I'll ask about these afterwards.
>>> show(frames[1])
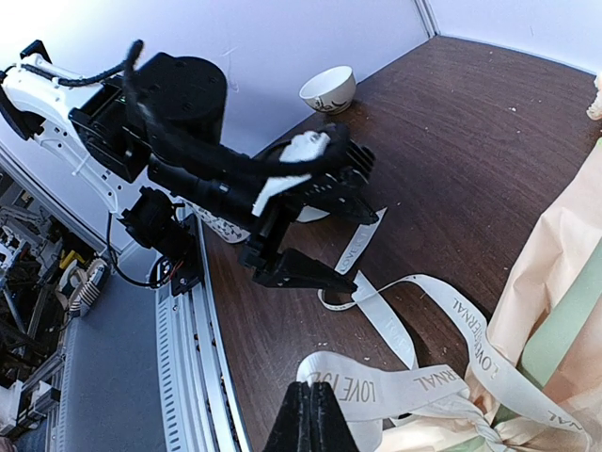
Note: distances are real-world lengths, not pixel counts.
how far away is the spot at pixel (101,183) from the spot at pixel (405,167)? approx. 0.442m
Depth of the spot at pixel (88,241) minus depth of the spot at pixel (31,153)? approx. 0.143m
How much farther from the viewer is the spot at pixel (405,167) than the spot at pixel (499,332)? approx. 0.242m
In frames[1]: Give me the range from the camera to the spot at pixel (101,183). approx. 0.402m
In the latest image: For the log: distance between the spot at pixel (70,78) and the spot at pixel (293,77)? approx. 0.508m
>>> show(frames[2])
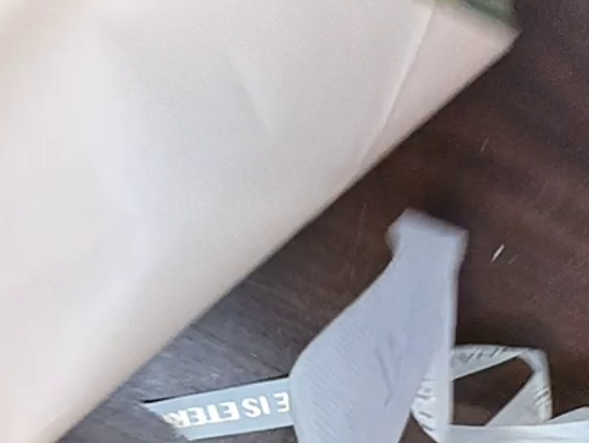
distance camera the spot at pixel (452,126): approx. 0.238m
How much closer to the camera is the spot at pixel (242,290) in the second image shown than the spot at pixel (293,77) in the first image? 0.421m
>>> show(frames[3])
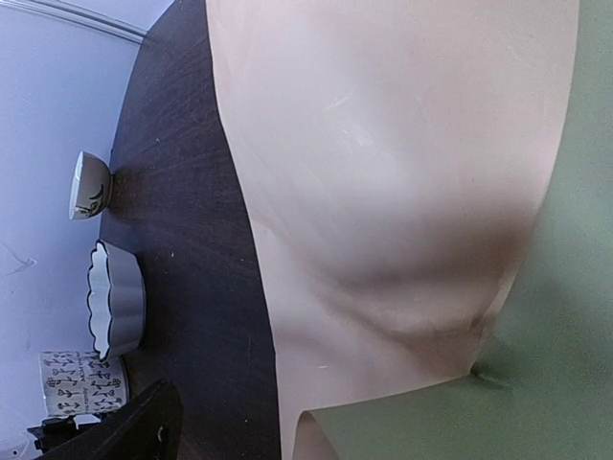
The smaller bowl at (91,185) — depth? approx. 0.427m
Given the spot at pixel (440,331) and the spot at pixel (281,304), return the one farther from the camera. the spot at pixel (281,304)
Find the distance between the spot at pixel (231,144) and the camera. approx. 0.223m
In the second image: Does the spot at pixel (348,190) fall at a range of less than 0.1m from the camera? no
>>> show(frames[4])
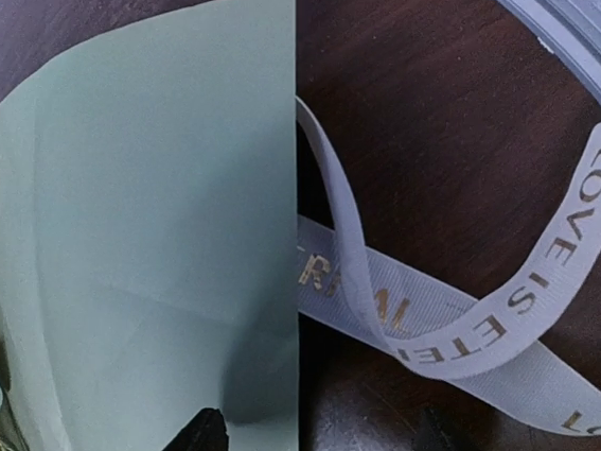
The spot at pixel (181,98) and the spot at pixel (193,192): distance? approx. 0.032m
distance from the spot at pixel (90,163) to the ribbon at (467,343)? approx. 0.144m
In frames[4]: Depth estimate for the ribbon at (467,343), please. approx. 0.080m
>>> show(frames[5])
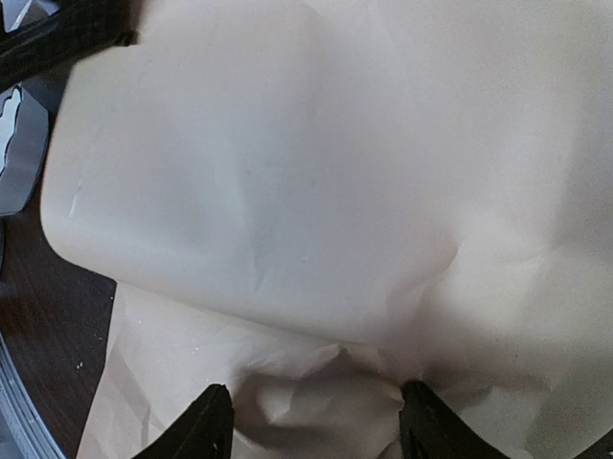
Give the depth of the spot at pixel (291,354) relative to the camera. approx. 0.085m
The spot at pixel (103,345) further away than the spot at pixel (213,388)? yes
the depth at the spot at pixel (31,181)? approx. 0.224m
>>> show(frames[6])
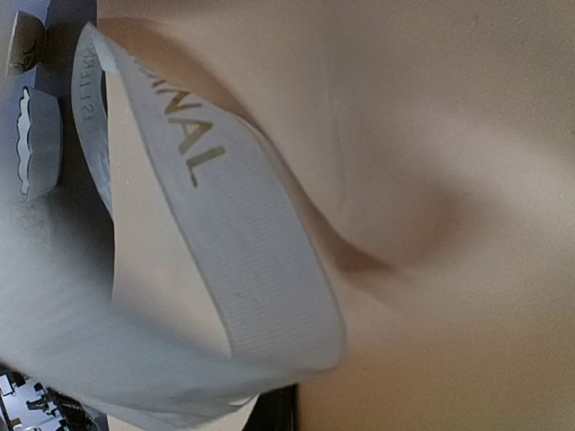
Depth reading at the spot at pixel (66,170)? approx. 0.269m
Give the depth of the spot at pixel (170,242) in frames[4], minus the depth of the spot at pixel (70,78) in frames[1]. -0.129m
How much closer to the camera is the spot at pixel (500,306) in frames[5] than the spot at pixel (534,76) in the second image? 0.167m
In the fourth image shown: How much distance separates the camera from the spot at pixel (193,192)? approx. 0.111m
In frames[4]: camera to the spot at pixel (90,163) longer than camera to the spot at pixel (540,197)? yes
